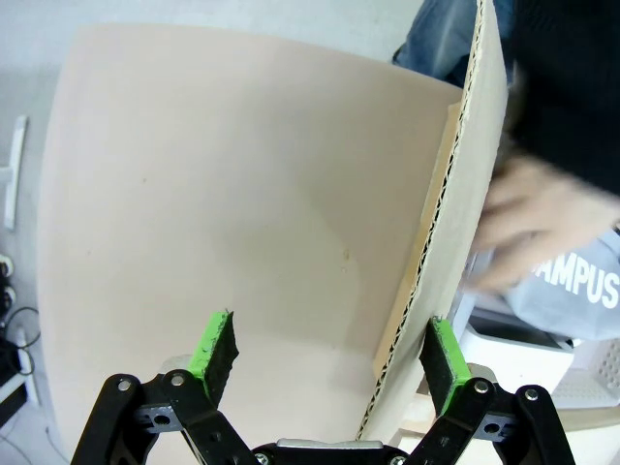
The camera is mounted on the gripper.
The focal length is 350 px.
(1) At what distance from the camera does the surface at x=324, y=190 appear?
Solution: 0.296 m
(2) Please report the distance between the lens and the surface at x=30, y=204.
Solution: 1.062 m
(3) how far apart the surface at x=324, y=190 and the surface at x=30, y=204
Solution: 1.350 m
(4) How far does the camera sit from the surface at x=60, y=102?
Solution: 0.274 m
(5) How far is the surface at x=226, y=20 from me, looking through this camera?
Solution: 1.035 m
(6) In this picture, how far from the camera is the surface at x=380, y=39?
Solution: 1.057 m
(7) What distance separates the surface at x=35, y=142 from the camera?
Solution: 1.035 m
